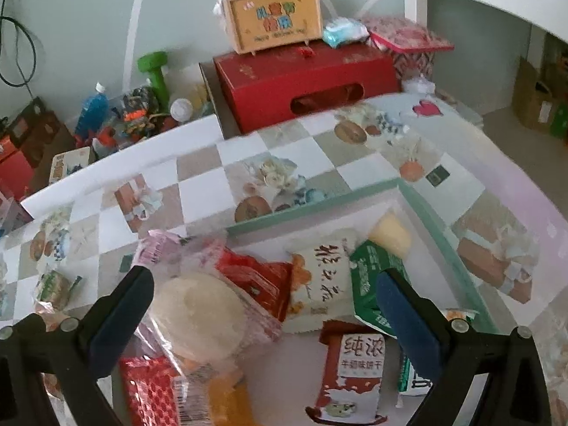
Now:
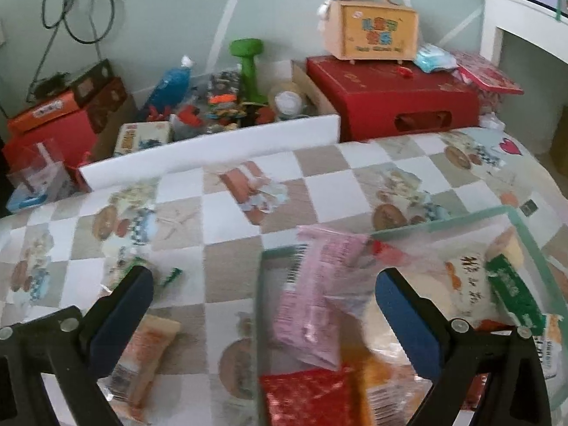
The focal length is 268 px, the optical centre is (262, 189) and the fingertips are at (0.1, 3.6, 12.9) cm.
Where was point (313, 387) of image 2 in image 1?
[151, 371]
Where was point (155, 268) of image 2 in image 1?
[64, 278]
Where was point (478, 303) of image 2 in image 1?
[334, 298]
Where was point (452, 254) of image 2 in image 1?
[309, 244]
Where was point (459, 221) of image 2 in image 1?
[326, 204]
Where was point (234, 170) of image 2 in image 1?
[125, 185]
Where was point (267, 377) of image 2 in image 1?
[124, 362]
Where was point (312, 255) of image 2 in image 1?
[136, 257]
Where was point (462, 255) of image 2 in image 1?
[319, 244]
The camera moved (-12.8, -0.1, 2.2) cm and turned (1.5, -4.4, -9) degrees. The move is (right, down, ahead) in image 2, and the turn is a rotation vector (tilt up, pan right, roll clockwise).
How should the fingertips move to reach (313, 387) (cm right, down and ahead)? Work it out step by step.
In image 1: (151, 371)
Lens distortion: too large to triangulate
Depth by eye ≈ 13.9 cm
Right of the camera ≈ 3.3 cm
Down from the camera ≈ 13.0 cm
Offset = (right, down, depth) − fingertips = (3.3, 13.0, 13.9) − (0.1, 3.6, 12.9) = (3.2, 9.4, 1.0) cm
If I closed now, would that point be between the fingertips? no
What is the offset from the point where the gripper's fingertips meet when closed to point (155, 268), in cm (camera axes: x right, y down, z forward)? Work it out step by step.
In image 1: (64, 278)
Lens distortion: too large to triangulate
Depth by eye ≈ 25.2 cm
Right of the camera ≈ -11.0 cm
Down from the camera ≈ 8.1 cm
Offset = (right, down, depth) − fingertips = (-11.0, 8.1, 25.2) − (0.1, 3.6, 12.9) = (-11.1, 4.5, 12.3) cm
If I closed now, would that point be between the fingertips? no
